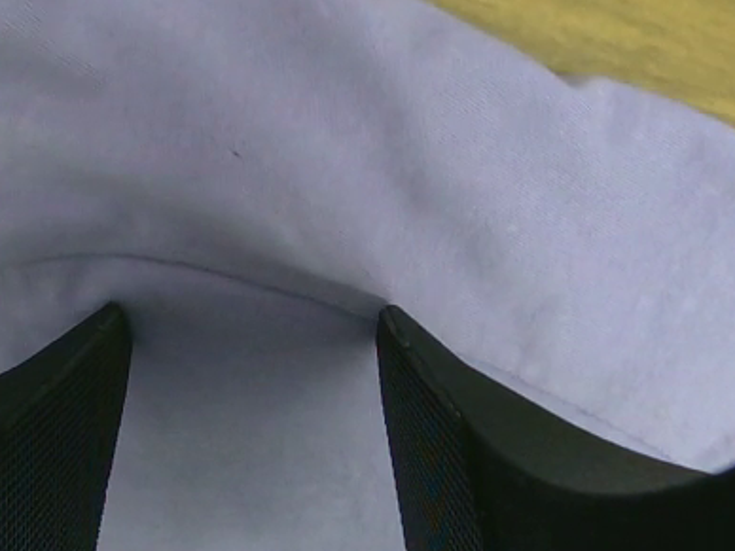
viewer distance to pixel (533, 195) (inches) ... 6.4
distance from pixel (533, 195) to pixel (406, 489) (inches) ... 2.8
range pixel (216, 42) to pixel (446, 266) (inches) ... 2.6
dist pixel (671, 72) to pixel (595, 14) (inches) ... 0.9
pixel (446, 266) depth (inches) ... 6.3
